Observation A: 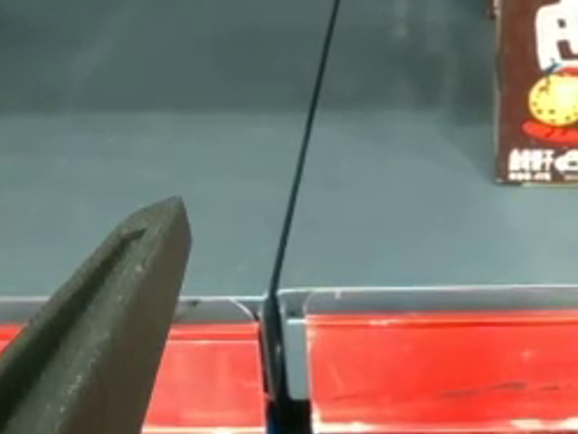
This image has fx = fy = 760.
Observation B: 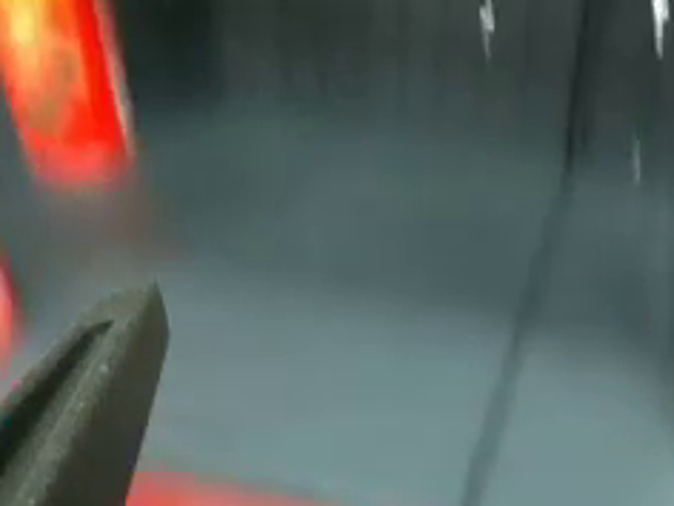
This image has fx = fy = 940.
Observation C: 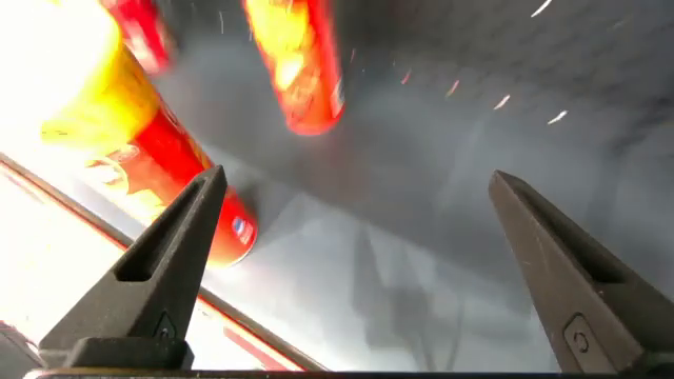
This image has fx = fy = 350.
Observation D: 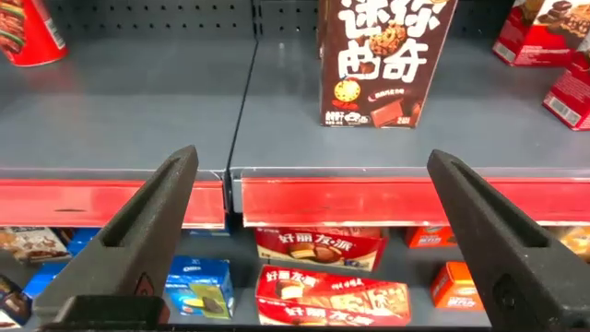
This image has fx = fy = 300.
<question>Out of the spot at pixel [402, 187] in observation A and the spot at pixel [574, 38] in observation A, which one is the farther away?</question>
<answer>Farther: the spot at pixel [402, 187] in observation A</answer>
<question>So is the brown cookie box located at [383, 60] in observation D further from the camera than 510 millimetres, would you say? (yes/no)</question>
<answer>No</answer>
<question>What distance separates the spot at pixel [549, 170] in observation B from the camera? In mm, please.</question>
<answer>553 millimetres from the camera.</answer>
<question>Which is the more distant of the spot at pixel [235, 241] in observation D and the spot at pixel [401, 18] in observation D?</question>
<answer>My answer is the spot at pixel [235, 241] in observation D.</answer>
